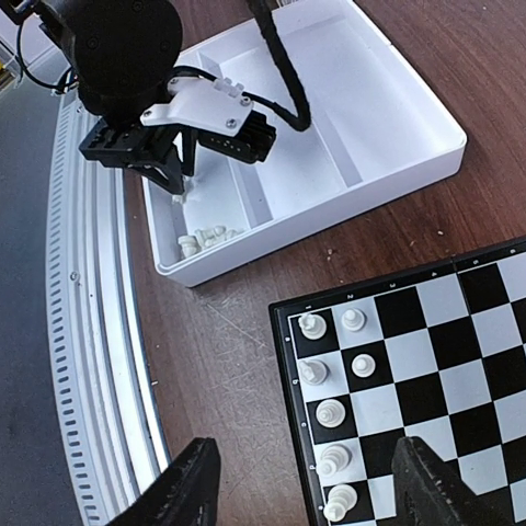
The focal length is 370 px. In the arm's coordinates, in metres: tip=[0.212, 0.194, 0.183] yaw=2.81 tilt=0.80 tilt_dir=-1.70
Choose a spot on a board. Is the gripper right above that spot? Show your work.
Board: at (468, 334)
Where the gripper would land: (353, 421)
Error right in the picture ~ 0.083 m
Error up in the picture ~ 0.053 m
Picture right, in the arm's axes = (cos(yaw), sin(yaw)) = (cos(2.81), sin(2.81)) = (-0.946, 0.326)
Picture up, in the arm's axes = (-sin(yaw), cos(yaw)) = (-0.326, -0.946)
Move = error right * picture right + error up * picture up = 0.083 * (-0.946, 0.326) + 0.053 * (-0.326, -0.946) = (-0.096, -0.023) m
Target = tip + move = (0.212, 0.194) + (-0.096, -0.023) = (0.116, 0.171) m
Length of the move = sqrt((-0.096)**2 + (-0.023)**2) = 0.099 m
Lined up (within 0.02 m)? 0.099 >= 0.02, so no
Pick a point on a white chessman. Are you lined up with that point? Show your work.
White chessman: at (312, 326)
Where the gripper would land: (353, 421)
Error right in the picture ~ -0.022 m
Error up in the picture ~ 0.065 m
Picture right, in the arm's axes = (cos(yaw), sin(yaw)) = (cos(2.81), sin(2.81)) = (-0.946, 0.326)
Picture up, in the arm's axes = (-sin(yaw), cos(yaw)) = (-0.326, -0.946)
Move = error right * picture right + error up * picture up = -0.022 * (-0.946, 0.326) + 0.065 * (-0.326, -0.946) = (0.000, -0.069) m
Target = tip + move = (0.212, 0.194) + (0.000, -0.069) = (0.212, 0.125) m
Length of the move = sqrt(0.000**2 + (-0.069)**2) = 0.069 m
Lined up (within 0.02 m)? 0.069 >= 0.02, so no
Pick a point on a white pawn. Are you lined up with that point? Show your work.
White pawn: at (334, 460)
Where the gripper would land: (353, 421)
Error right in the picture ~ -0.013 m
Error up in the picture ~ -0.028 m
Picture right, in the arm's axes = (cos(yaw), sin(yaw)) = (cos(2.81), sin(2.81)) = (-0.946, 0.326)
Picture up, in the arm's axes = (-sin(yaw), cos(yaw)) = (-0.326, -0.946)
Move = error right * picture right + error up * picture up = -0.013 * (-0.946, 0.326) + (-0.028) * (-0.326, -0.946) = (0.021, 0.022) m
Target = tip + move = (0.212, 0.194) + (0.021, 0.022) = (0.233, 0.216) m
Length of the move = sqrt(0.021**2 + 0.022**2) = 0.030 m
Lined up (within 0.02 m)? 0.030 >= 0.02, so no
